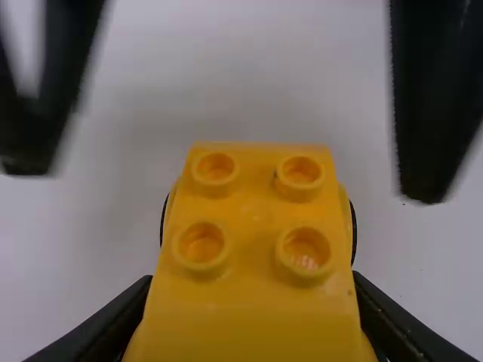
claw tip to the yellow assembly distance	3.5 cm
